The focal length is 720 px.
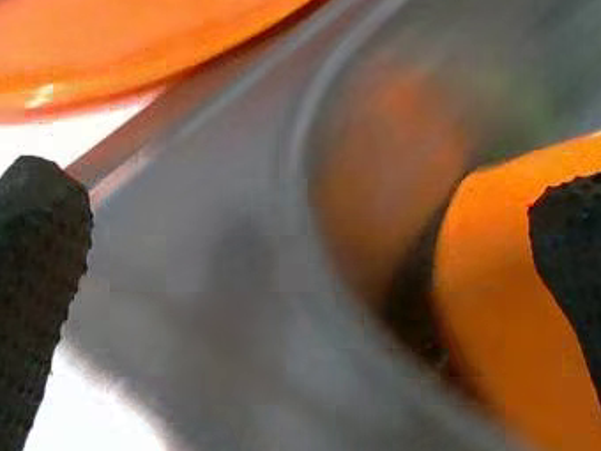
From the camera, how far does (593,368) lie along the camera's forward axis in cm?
9.1

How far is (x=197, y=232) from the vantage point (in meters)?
0.171

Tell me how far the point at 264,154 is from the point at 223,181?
14 mm

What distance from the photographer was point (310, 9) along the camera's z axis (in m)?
0.240

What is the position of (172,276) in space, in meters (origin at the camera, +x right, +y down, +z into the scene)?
(-0.029, 0.011, 0.160)

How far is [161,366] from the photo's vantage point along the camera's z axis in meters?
0.144

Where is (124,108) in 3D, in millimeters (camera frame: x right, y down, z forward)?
(-58, -38, 226)

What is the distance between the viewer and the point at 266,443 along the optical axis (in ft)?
0.419

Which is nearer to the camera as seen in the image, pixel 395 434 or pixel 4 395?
pixel 4 395

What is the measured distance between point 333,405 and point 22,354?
67 mm

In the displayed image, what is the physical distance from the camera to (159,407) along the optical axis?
138 mm

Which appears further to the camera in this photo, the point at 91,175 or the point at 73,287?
the point at 91,175

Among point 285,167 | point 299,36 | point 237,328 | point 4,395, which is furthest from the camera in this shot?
point 299,36

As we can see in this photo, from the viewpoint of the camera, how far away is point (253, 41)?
23.1 centimetres

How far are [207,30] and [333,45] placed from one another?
0.042 meters

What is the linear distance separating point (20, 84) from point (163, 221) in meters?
0.101

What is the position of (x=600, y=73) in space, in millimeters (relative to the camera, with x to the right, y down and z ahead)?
(152, -77, 353)

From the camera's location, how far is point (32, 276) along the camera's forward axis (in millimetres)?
79

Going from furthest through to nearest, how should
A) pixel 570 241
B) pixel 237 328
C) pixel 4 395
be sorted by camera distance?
pixel 237 328, pixel 570 241, pixel 4 395

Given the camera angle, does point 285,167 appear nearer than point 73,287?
No

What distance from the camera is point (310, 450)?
0.125 meters

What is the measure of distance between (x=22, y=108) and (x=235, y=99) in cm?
8.2

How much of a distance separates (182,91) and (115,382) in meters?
0.107
